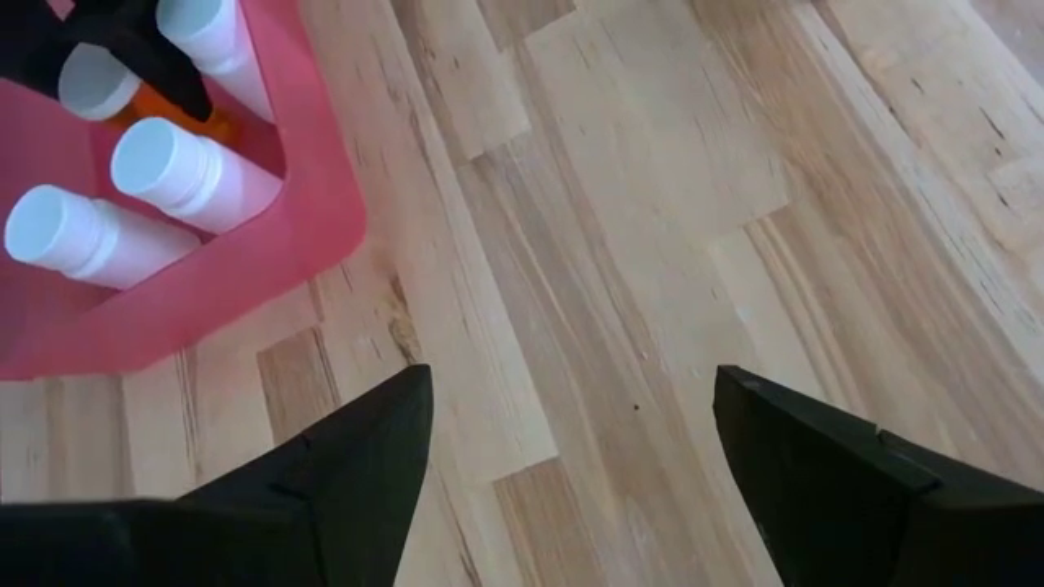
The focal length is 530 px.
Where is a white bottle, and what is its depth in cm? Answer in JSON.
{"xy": [74, 235], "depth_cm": 23.0}
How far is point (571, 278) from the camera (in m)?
0.230
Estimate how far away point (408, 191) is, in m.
0.265
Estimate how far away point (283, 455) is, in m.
0.067
